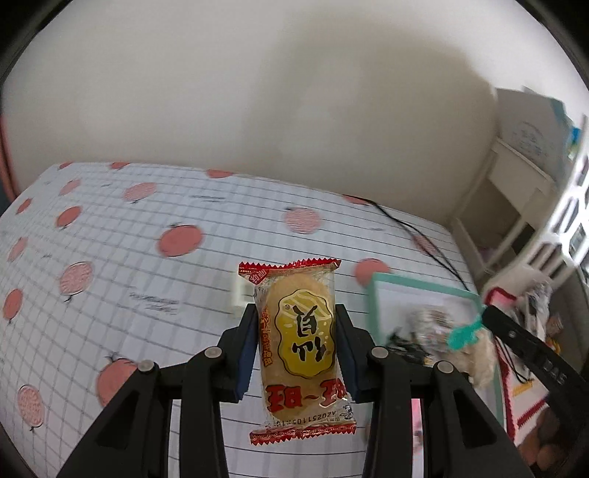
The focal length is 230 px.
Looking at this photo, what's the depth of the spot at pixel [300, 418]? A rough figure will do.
roughly 88 mm
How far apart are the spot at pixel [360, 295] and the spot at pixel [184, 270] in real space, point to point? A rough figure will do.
roughly 238 mm
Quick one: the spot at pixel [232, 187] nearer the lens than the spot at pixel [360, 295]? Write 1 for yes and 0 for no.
0
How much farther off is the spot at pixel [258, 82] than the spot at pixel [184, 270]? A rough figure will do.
roughly 102 mm
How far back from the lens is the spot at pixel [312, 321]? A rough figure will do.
roughly 101 mm
